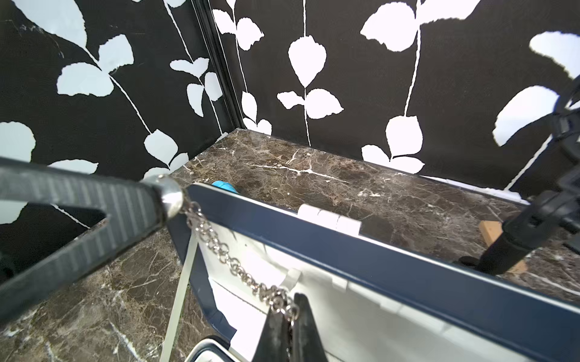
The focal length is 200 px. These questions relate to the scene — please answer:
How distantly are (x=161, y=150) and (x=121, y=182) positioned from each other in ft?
1.968

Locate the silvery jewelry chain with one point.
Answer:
(231, 263)

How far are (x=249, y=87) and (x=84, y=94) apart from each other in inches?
15.06

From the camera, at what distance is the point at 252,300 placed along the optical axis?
180 mm

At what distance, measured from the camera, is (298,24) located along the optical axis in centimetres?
43.0

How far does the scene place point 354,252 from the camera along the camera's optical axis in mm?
99

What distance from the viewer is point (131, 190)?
0.069 m

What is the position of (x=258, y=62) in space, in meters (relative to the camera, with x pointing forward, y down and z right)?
(0.547, -0.312, -0.077)

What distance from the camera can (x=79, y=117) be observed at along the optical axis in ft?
1.416

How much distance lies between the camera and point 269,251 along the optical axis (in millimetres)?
126

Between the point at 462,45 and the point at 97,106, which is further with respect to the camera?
the point at 97,106

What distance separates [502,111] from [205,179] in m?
0.603

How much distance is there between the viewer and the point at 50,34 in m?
0.370

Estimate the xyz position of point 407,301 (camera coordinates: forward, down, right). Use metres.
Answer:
(0.082, 0.044, 0.049)

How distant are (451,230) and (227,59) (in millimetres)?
679

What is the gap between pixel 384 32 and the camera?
35.2cm

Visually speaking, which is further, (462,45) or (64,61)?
(64,61)
